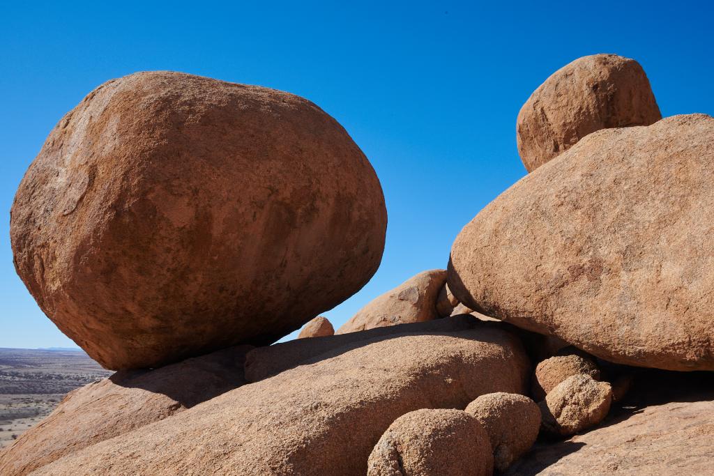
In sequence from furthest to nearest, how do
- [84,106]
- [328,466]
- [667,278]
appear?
[84,106], [667,278], [328,466]

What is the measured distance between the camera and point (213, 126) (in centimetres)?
456

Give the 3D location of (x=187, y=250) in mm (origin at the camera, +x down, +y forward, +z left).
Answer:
(95, 4461, 1286)

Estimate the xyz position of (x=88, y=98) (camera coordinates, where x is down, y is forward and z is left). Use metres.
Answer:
(-1.21, 5.11, 2.32)

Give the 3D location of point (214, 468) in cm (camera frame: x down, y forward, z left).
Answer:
(109, 278, 67)

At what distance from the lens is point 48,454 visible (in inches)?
163

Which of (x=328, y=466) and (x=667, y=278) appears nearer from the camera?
(x=328, y=466)

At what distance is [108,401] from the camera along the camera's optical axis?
4.74 metres

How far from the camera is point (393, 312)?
888 centimetres

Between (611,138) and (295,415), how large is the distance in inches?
126

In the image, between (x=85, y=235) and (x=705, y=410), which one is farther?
(x=85, y=235)

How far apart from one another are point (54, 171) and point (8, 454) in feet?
7.32

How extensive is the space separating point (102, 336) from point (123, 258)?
994 millimetres

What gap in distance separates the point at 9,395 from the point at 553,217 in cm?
3565

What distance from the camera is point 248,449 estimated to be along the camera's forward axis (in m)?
2.88

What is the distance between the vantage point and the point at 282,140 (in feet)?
15.7

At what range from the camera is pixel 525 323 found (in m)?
4.57

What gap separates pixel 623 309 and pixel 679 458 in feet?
4.14

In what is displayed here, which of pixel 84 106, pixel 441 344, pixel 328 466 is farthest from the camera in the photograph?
pixel 84 106

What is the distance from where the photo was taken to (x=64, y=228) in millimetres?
4539

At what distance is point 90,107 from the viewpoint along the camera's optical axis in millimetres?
4918

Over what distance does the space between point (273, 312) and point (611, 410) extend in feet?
9.36
